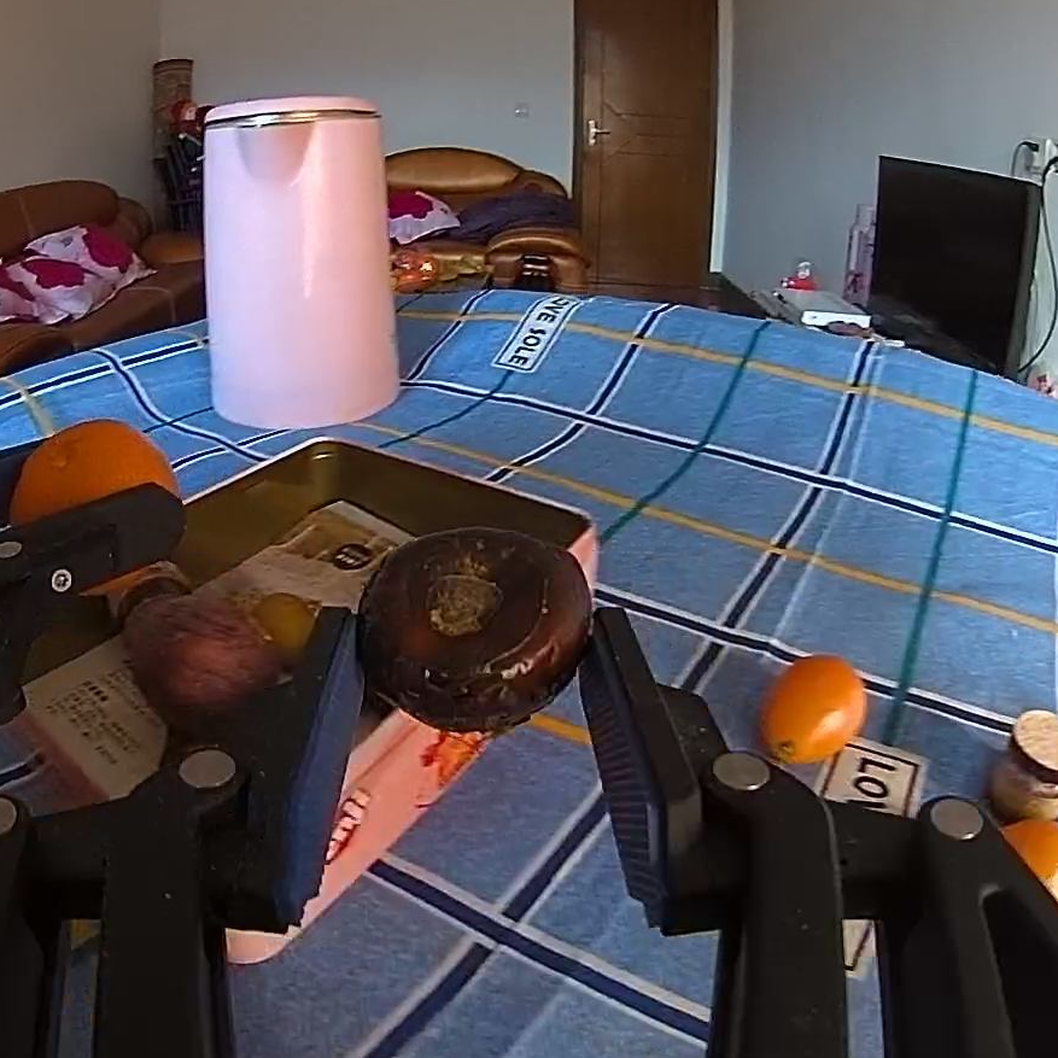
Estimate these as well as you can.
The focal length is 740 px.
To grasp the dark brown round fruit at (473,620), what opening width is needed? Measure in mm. ~35 millimetres.
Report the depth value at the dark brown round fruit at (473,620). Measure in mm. ~109 millimetres.
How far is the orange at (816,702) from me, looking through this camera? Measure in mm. ~208 millimetres.
